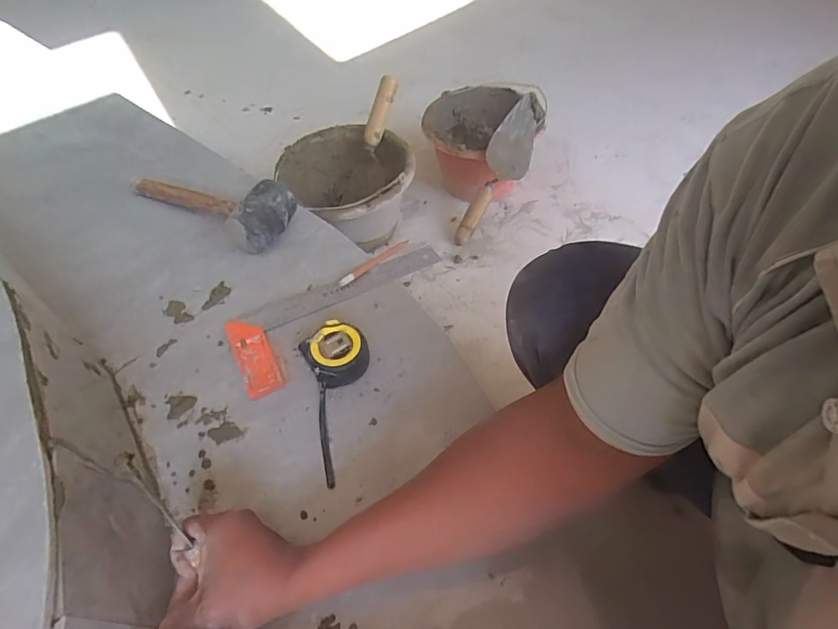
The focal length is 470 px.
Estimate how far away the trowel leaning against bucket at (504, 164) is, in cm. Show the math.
Endpoints: (522, 96), (467, 241)
Real span ≈ 29.2 cm
Apparent span = √((522 - 467)² + (241 - 96)²) = 155 px
Depth = focal length · real span / apparent span = 470 · 29.2 / 155 = 88.5 cm
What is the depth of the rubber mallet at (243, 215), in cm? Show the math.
Endpoints: (141, 178), (271, 246)
Real span ≈ 22.5 cm
Apparent span = √((271 - 141)² + (246 - 178)²) = 147 px
Depth = focal length · real span / apparent span = 470 · 22.5 / 147 = 71.9 cm
